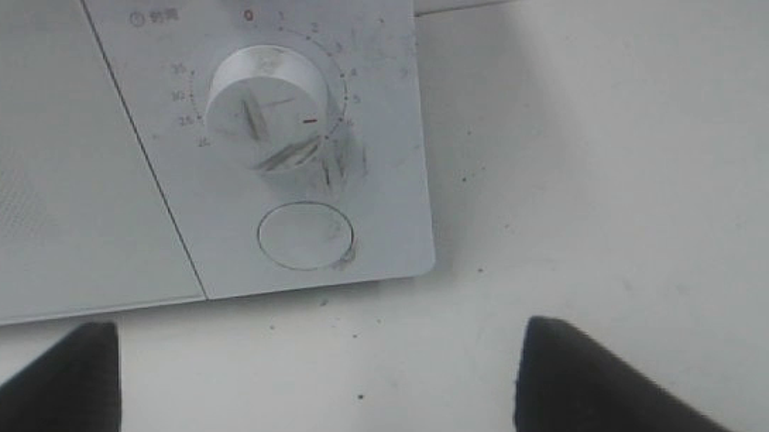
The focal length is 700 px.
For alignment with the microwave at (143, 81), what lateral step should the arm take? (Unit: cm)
5.2 centimetres to the left
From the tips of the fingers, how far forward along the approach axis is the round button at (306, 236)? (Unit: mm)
136 millimetres
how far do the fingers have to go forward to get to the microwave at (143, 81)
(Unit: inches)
4.6 inches
